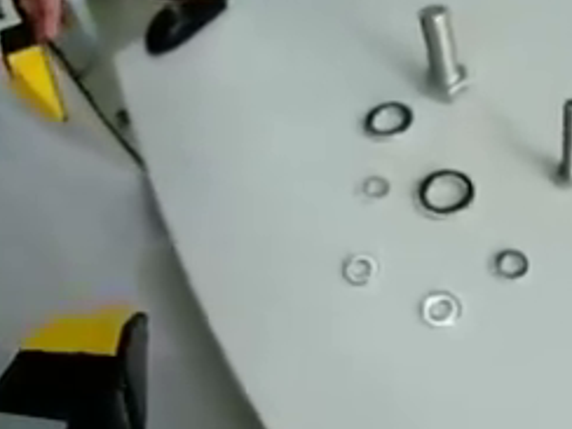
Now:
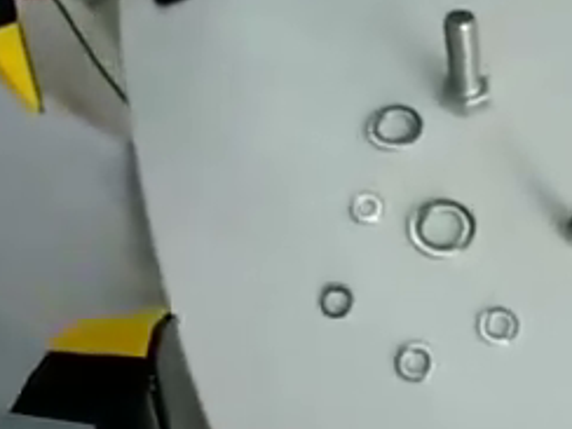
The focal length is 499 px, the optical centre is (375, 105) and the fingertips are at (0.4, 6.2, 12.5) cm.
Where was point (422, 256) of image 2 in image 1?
[429, 219]
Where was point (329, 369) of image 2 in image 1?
[359, 330]
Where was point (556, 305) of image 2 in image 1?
[559, 243]
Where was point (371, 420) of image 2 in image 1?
[404, 370]
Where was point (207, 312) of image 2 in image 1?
[237, 303]
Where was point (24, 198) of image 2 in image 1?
[51, 219]
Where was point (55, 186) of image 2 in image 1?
[80, 210]
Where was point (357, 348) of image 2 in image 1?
[382, 307]
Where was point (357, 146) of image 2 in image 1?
[357, 140]
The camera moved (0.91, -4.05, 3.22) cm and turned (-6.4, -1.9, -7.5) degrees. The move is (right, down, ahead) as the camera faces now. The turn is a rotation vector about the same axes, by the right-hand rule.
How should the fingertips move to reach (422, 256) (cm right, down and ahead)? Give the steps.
In image 1: (429, 219)
Lens distortion: small
With the camera's turn undone = (429, 219) rotated by (6.4, 1.9, 7.5) degrees = (433, 169)
Disparity in y = 169 - 256 = -87 px
Pixels from centre = 169 - 105 = 64 px
Depth = (focal length × move down - pixels from centre × move ahead) / disparity = (499 × (-4.05) - 64 × 3.22) / (-87) = (-2020.95 - 206.08) / (-87) = -2227.03 / (-87) = 25.6 cm
Right of the camera ≈ 2.5 cm
Down from the camera ≈ 8.0 cm
From the fingertips = (right, down, depth) - fingertips = (2.5, 8.0, 25.6) - (0.4, 6.2, 12.5) = (2.1, 1.8, 13.1) cm
Would closing now pinch that exact spot? no
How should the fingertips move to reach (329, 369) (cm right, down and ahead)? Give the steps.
In image 1: (359, 330)
Lens distortion: too large to triangulate
Estimated depth ≈ 21.4 cm
Right of the camera ≈ -2.2 cm
Down from the camera ≈ 12.6 cm
From the fingertips = (right, down, depth) - fingertips = (-2.2, 12.6, 21.4) - (0.4, 6.2, 12.5) = (-2.6, 6.4, 8.9) cm
Would closing now pinch that exact spot? no
